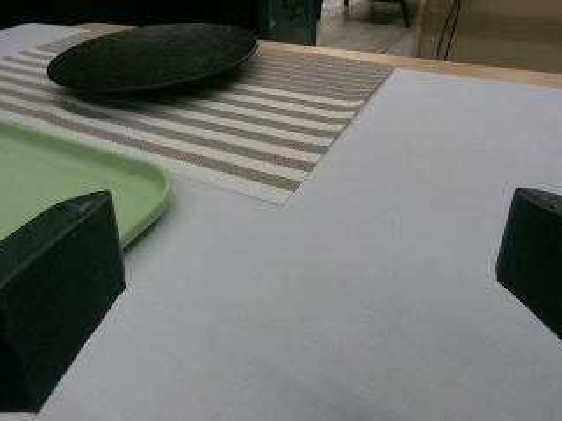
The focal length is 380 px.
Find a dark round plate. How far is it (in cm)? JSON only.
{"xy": [157, 57], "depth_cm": 42.1}
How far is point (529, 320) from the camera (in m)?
0.157
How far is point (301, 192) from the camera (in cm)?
23.0
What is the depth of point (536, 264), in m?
0.081
